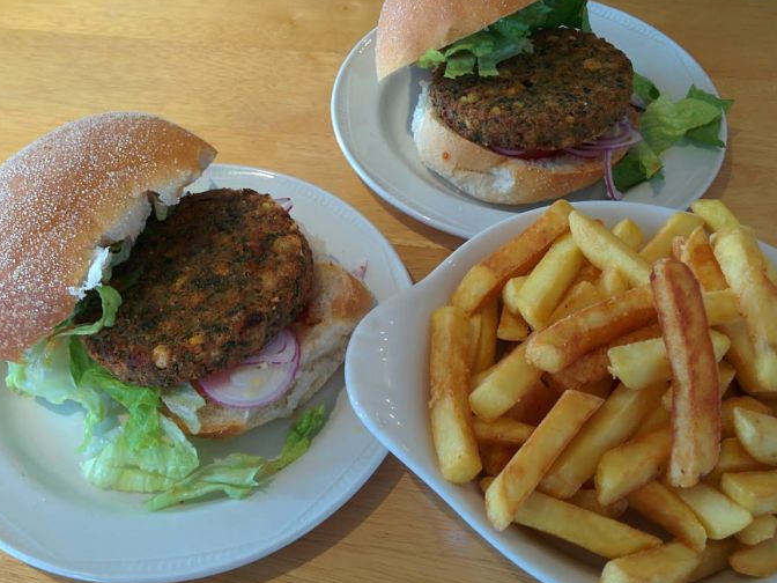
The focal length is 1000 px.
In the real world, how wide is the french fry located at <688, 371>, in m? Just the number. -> 0.015
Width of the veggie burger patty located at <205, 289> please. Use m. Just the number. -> 0.104
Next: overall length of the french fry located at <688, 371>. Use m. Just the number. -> 0.075
